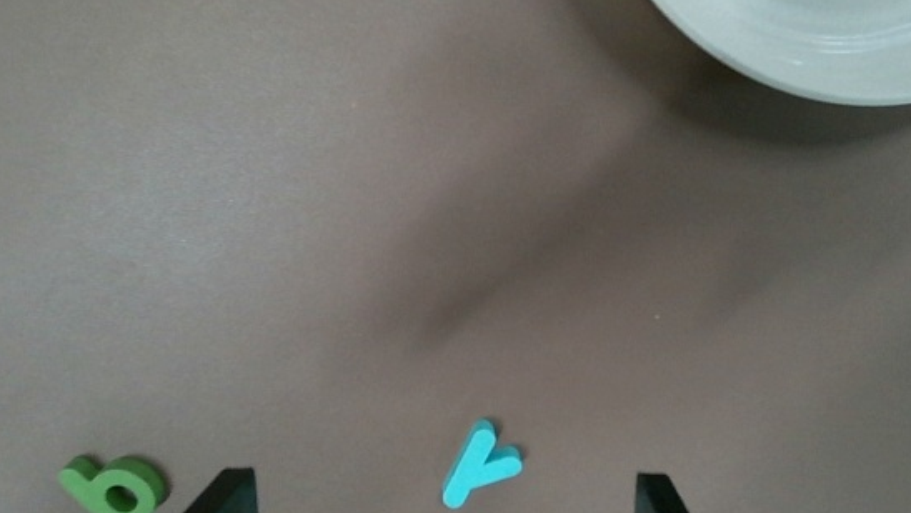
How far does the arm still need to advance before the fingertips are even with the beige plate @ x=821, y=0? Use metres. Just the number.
0.056
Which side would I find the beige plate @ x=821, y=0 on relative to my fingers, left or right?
right
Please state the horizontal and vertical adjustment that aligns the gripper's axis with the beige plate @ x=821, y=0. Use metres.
0.117 to the right and 0.135 up
